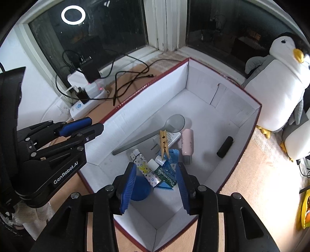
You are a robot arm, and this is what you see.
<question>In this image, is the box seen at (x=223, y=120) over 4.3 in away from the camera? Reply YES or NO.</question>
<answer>YES.</answer>
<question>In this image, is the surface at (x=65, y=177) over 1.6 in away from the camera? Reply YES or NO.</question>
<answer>YES.</answer>
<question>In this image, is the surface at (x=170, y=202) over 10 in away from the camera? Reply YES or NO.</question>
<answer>NO.</answer>
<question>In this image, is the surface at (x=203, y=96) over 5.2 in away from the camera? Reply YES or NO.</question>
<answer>YES.</answer>
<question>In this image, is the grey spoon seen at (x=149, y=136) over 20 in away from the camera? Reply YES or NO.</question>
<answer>NO.</answer>
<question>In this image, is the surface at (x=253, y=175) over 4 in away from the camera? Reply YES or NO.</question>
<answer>YES.</answer>
